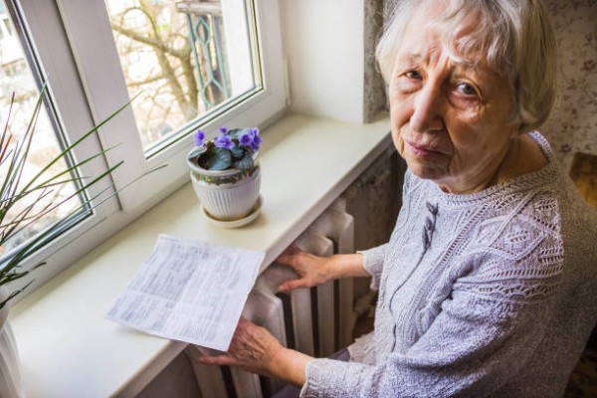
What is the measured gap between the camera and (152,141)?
1117 millimetres

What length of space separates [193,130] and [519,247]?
30.1 inches

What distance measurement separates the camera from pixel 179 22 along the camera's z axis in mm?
1138

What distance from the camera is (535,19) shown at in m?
0.67

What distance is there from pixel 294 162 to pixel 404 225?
0.36m

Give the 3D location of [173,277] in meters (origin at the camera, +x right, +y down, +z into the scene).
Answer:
(-0.24, 0.15, 0.94)

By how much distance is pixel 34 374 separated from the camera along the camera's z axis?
775 millimetres

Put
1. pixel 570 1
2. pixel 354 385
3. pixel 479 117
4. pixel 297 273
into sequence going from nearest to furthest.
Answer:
1. pixel 479 117
2. pixel 354 385
3. pixel 297 273
4. pixel 570 1

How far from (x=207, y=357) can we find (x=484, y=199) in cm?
59

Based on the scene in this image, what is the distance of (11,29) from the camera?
2.58 feet

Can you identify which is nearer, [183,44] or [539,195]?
[539,195]

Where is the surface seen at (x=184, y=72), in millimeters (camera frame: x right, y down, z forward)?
(-282, -314, 1191)

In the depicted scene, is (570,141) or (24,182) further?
(570,141)

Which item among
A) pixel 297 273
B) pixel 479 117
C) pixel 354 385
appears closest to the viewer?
pixel 479 117

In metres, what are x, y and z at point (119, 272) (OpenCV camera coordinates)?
(-0.35, 0.15, 0.96)

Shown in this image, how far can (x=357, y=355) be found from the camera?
1.16 m

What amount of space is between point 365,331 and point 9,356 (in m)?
1.29

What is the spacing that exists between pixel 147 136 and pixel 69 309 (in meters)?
0.42

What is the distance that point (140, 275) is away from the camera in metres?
0.94

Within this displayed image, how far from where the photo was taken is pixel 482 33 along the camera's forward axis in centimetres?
69

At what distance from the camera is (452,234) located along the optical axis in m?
0.87

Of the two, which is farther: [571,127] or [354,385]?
[571,127]

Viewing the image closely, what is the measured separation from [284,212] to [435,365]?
1.52ft
